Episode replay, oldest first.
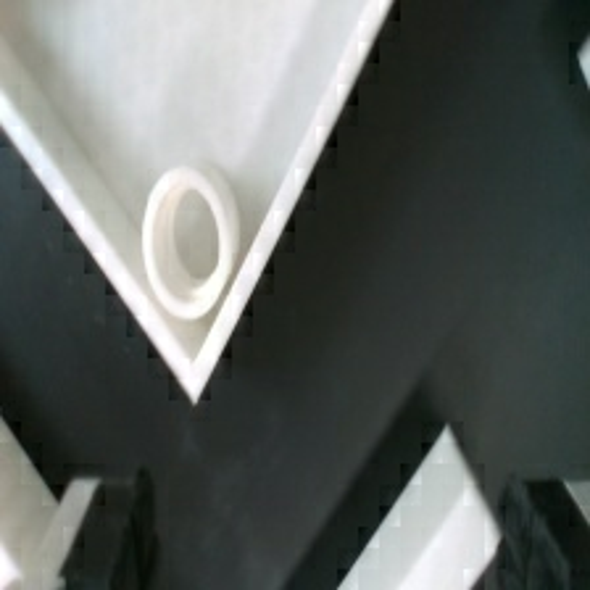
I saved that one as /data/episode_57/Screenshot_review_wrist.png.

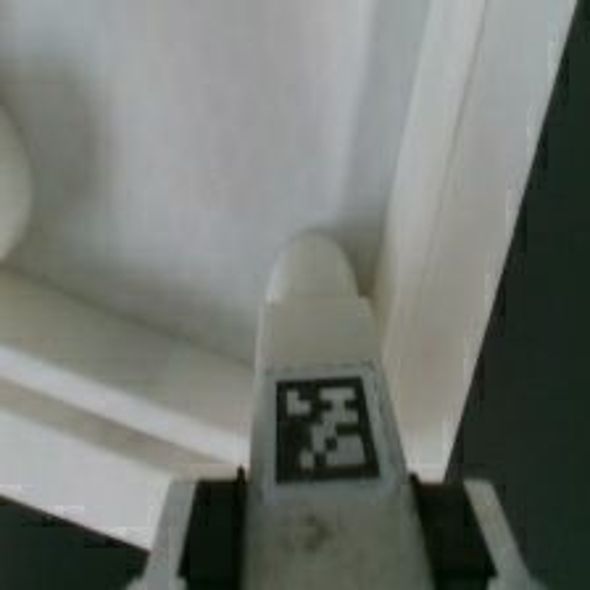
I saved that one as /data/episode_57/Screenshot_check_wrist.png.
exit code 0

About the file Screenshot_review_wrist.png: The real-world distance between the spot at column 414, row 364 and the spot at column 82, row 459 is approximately 15.7 cm.
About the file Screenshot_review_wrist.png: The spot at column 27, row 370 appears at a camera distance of 19.2 cm.
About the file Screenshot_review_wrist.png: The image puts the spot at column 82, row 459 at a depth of 19.6 cm.
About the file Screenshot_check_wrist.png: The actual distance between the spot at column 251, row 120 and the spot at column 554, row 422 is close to 12.4 cm.
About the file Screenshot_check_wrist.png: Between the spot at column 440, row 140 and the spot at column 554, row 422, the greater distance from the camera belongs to the spot at column 554, row 422.
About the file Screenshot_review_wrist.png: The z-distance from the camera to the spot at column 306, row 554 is 20.1 cm.
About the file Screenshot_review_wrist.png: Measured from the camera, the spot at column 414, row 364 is 19.0 cm away.
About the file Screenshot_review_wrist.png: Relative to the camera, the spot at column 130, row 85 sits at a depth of 17.7 cm.
